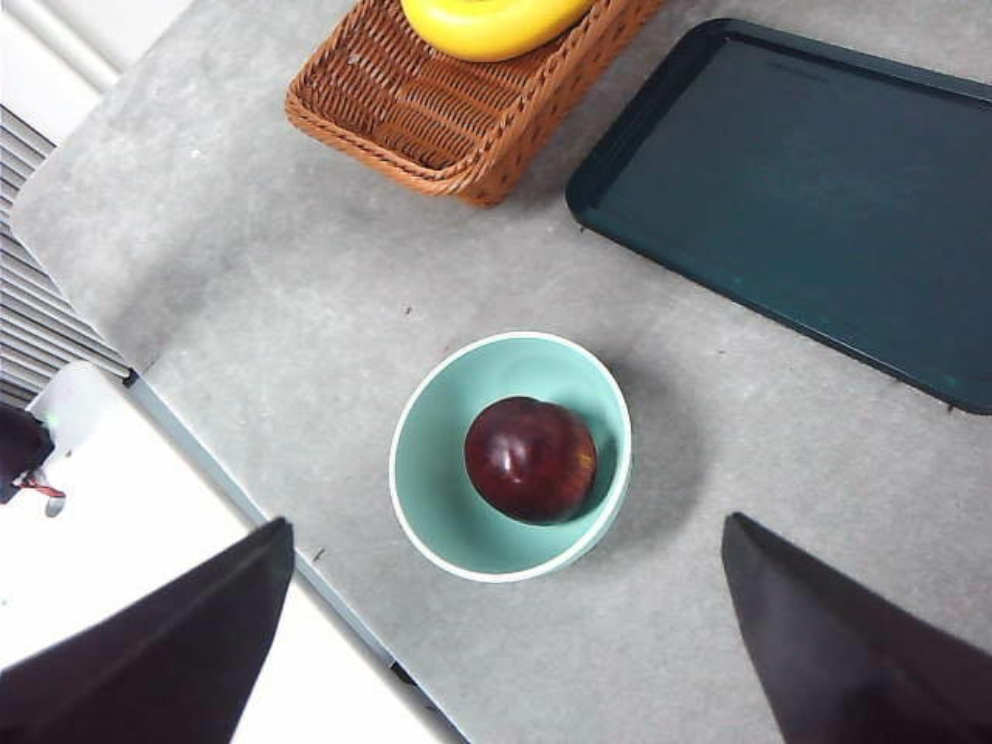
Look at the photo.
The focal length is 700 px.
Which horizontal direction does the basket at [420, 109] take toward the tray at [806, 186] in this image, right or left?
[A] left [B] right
[B] right
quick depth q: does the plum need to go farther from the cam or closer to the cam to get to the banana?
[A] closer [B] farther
[B] farther
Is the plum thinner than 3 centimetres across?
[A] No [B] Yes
[A] No
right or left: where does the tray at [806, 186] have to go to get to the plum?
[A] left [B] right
[A] left
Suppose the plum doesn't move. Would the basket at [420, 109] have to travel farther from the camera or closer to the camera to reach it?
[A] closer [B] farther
[A] closer
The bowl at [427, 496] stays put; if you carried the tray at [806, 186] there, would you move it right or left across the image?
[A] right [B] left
[B] left
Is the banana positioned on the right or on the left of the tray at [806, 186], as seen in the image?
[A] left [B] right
[A] left
